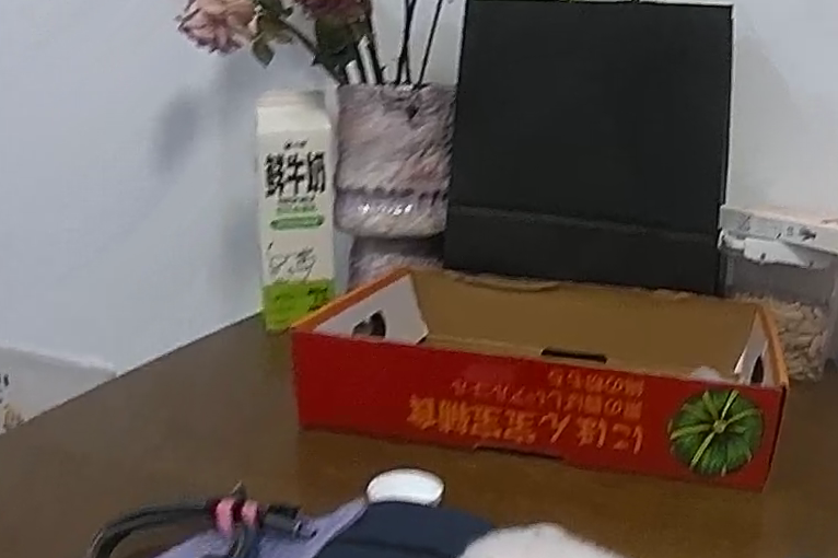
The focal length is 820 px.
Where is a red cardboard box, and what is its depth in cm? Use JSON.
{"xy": [591, 375], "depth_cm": 49.7}
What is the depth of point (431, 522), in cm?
38.8
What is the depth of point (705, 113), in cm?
64.4
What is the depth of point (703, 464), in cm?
49.9
